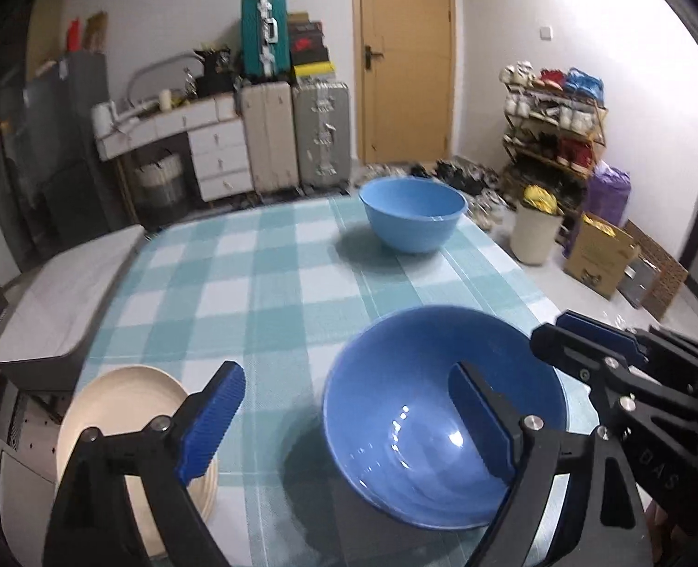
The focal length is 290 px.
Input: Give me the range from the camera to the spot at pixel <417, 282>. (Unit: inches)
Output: 15.1
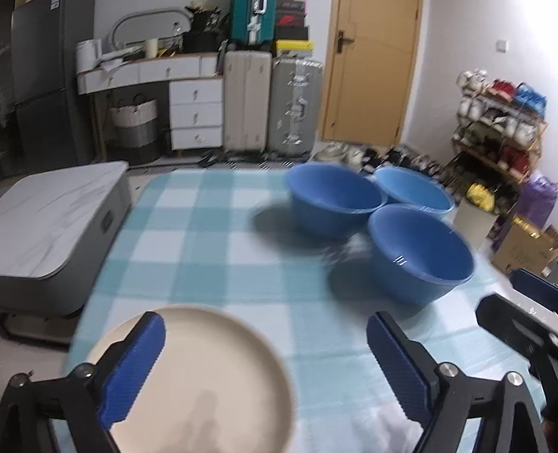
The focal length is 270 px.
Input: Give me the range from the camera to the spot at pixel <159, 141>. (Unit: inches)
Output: 66.4
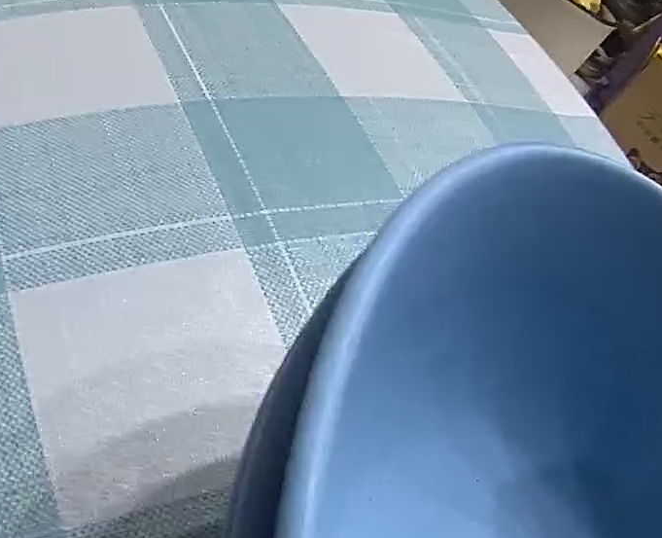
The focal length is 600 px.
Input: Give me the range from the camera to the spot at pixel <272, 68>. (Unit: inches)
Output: 9.9
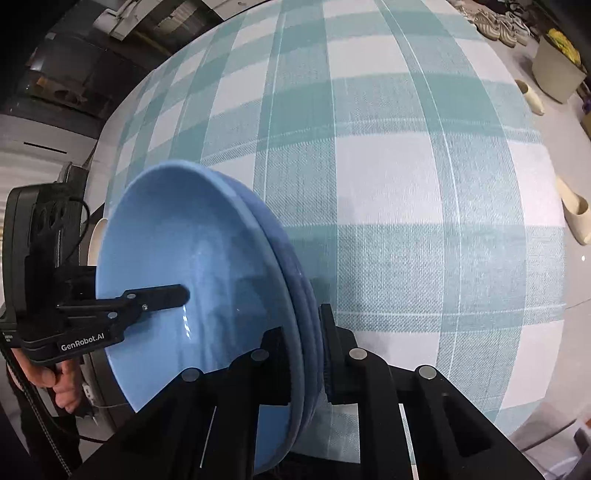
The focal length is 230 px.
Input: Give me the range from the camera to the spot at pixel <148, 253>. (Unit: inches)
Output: 5.7
